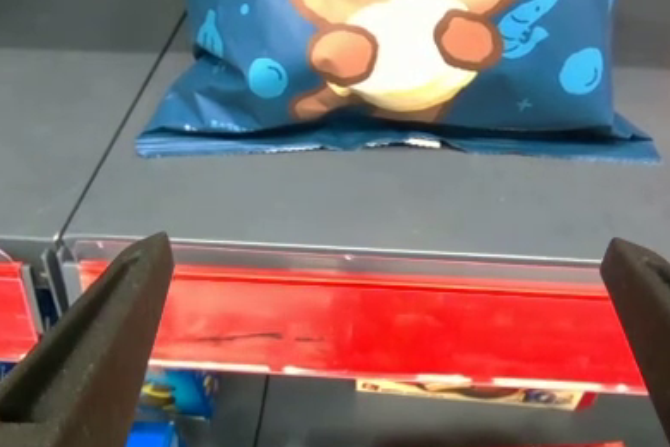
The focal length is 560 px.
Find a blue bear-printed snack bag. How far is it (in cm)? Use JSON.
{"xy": [359, 54], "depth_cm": 20.0}
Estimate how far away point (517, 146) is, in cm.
23.4
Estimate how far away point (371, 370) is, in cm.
21.2
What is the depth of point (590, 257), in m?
0.20
